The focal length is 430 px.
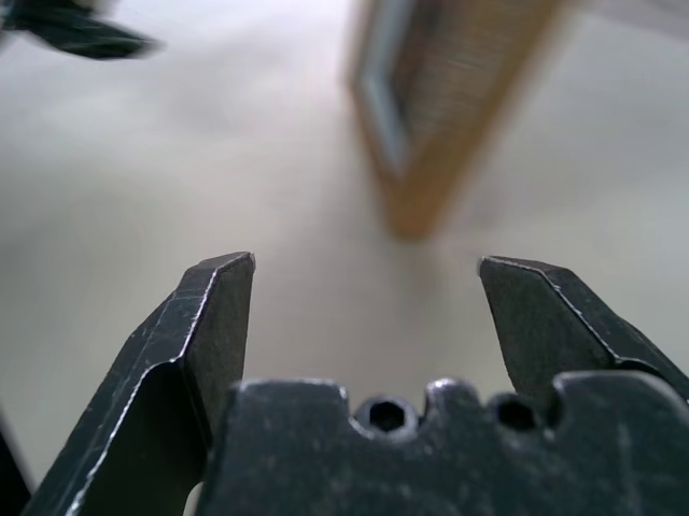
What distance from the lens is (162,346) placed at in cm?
6.0

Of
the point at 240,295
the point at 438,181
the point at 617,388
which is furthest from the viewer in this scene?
the point at 438,181

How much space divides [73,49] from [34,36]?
24mm

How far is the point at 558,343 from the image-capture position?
0.072 metres

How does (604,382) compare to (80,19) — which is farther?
(80,19)

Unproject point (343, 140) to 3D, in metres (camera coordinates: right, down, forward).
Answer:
(0.003, -0.066, 0.240)

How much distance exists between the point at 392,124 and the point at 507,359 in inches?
5.54

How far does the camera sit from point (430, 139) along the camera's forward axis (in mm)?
162

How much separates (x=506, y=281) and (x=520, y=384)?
2.1 cm

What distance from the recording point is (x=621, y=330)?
0.206 feet

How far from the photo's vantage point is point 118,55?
0.234 metres

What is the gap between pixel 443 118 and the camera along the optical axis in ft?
0.505

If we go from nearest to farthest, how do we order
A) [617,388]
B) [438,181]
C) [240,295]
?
[617,388] < [240,295] < [438,181]

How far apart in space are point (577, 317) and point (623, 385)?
0.054 feet

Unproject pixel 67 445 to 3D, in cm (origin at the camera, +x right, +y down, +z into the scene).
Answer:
(-3.4, 2.4, 5.3)

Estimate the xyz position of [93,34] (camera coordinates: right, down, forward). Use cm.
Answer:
(-13.3, -12.0, 22.9)

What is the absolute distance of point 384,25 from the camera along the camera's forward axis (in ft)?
0.720

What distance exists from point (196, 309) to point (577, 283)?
0.063 m

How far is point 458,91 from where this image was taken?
145mm

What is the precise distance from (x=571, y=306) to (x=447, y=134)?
106 millimetres

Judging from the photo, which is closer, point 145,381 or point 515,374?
point 145,381

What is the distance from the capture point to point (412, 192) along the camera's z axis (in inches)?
7.18
